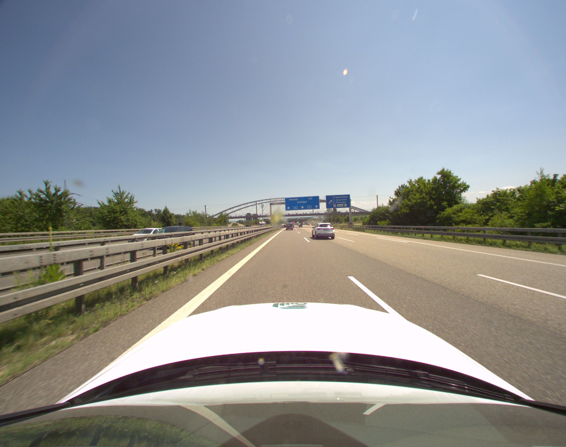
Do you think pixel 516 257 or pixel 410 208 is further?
pixel 410 208

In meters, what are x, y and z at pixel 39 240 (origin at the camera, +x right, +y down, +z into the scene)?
(-22.33, 1.60, 19.12)

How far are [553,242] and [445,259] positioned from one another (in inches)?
272

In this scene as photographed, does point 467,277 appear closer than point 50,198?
Yes

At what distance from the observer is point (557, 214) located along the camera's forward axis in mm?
13544

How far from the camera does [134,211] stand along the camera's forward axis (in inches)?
1425

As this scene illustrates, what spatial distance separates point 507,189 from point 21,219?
46.5 meters

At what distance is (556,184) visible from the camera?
53.6 feet

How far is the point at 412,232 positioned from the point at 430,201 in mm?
6402

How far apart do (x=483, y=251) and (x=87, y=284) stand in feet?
52.3

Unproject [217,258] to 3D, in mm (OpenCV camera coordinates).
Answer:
(-3109, 1625, 9535)

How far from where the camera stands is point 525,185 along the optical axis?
17.9 meters

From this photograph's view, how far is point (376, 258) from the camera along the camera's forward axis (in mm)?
9319

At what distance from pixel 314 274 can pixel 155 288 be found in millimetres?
4215

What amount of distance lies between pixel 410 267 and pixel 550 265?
4865 millimetres

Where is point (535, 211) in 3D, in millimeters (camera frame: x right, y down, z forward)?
(17375, -720, 14794)

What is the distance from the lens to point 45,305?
2.87m

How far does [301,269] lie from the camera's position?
7.26 metres

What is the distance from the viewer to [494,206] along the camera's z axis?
20073 millimetres

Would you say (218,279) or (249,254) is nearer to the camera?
(218,279)

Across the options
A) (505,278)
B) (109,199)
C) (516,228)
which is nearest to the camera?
(505,278)

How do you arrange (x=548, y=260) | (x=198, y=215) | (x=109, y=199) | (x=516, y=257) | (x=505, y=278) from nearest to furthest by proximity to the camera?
1. (x=505, y=278)
2. (x=548, y=260)
3. (x=516, y=257)
4. (x=109, y=199)
5. (x=198, y=215)

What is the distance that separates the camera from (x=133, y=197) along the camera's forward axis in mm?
34410
